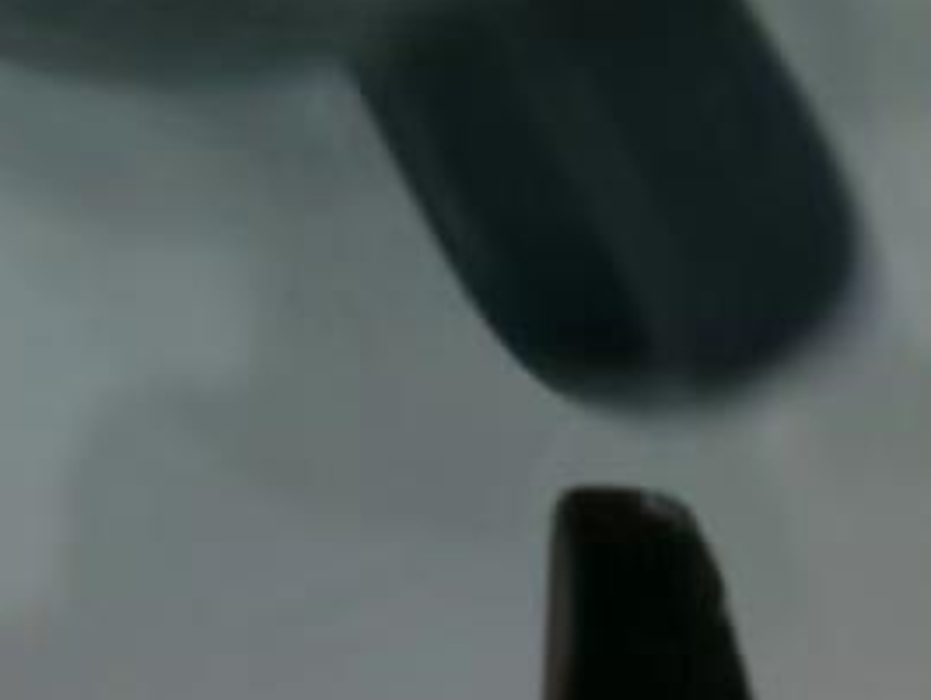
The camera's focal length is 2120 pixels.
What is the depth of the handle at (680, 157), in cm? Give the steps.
True size ≈ 3.9 cm
Edges: (459, 268), (804, 96)
Apparent size = √((804 - 459)² + (268 - 96)²) = 385 px
Depth = focal length · true size / apparent size = 2120 · 3.9 / 385 = 21.5 cm
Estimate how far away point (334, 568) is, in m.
0.206
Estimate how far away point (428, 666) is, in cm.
20.8
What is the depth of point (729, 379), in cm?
21.0
